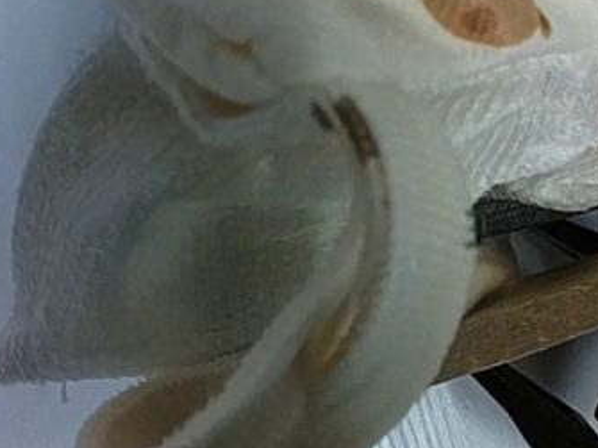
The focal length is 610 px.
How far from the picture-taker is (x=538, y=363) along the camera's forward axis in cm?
24.8

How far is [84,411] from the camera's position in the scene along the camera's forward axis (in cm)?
23.6

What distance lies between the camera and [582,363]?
249mm

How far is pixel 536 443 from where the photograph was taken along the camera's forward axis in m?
0.18

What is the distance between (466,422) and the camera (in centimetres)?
24.4

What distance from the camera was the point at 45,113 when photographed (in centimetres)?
24.6

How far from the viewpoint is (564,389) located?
0.814ft
